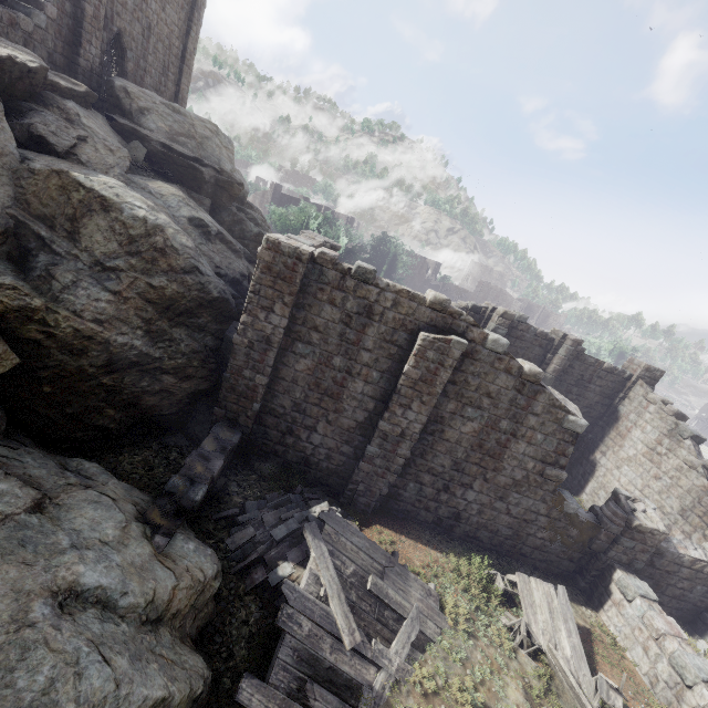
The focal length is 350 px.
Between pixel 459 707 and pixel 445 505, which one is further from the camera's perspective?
pixel 445 505

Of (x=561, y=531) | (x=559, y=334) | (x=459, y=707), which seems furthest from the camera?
(x=559, y=334)

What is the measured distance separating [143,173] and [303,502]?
14791mm

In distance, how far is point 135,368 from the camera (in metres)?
10.0

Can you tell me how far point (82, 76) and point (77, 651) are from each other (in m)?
21.3

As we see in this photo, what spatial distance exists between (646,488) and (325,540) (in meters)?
17.3

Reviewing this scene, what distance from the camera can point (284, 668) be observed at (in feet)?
21.1

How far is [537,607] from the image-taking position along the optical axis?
33.9ft

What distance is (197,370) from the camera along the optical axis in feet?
37.2

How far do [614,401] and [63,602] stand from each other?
81.5 ft

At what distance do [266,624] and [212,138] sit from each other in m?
22.8

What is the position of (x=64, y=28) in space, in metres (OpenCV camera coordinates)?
(-11.77, -13.25, 14.40)

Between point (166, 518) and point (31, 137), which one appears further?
point (31, 137)

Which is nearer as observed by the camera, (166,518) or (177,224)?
(166,518)

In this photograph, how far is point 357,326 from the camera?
10539mm

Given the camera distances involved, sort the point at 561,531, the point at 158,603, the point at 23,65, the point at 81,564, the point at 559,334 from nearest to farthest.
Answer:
the point at 81,564 < the point at 158,603 < the point at 23,65 < the point at 561,531 < the point at 559,334

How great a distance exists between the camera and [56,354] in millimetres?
8648

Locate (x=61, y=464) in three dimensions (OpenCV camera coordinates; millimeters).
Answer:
(-6806, 2560, 8234)

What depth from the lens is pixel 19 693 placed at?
412 cm

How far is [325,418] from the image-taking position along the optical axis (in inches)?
458

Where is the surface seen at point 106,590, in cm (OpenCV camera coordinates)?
(-396, 378, 566)

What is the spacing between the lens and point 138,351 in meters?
9.75

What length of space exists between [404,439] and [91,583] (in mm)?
8112
